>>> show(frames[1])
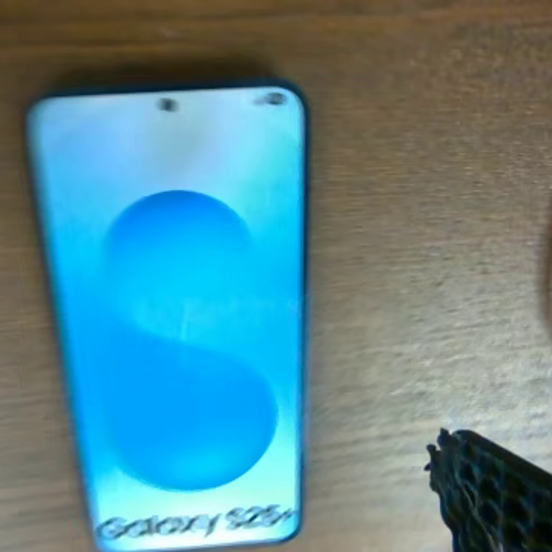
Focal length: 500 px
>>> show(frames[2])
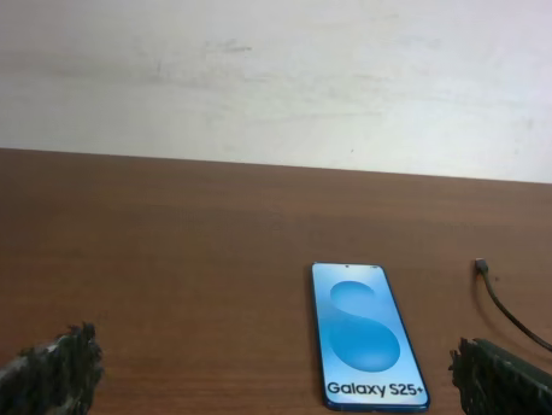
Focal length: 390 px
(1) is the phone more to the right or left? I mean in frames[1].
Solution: left
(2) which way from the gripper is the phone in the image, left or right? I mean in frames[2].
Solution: right
